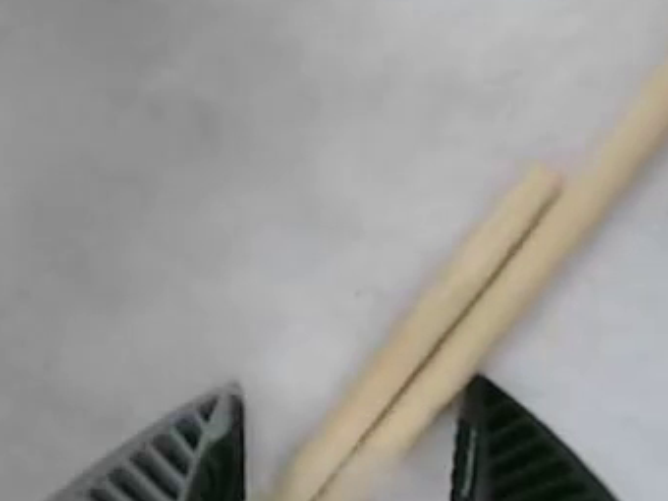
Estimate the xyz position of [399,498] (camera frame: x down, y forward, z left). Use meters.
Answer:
(0.037, 0.135, -0.010)

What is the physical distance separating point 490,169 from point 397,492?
0.169ft

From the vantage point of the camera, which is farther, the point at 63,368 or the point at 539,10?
the point at 63,368

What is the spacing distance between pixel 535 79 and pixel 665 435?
0.05 meters

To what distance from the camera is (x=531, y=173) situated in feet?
0.38

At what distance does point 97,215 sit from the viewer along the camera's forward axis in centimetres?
12.3

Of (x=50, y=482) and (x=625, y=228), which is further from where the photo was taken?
(x=50, y=482)

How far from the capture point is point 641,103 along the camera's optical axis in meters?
0.11

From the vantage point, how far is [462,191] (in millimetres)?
118

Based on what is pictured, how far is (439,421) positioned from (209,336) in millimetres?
36

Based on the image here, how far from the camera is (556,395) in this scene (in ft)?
0.41

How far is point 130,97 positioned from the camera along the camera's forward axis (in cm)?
11.7

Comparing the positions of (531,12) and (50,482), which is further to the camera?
(50,482)

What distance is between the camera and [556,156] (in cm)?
11.5

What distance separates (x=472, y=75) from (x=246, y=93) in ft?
0.10

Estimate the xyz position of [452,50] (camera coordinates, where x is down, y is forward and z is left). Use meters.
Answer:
(-0.025, 0.112, -0.015)

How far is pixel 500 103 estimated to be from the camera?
0.11 metres

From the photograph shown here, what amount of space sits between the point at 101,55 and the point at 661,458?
96 mm

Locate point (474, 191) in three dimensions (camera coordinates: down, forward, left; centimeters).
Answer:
(-0.8, 11.8, -1.8)

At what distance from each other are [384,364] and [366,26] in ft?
0.15

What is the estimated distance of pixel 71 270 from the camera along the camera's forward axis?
0.416 feet
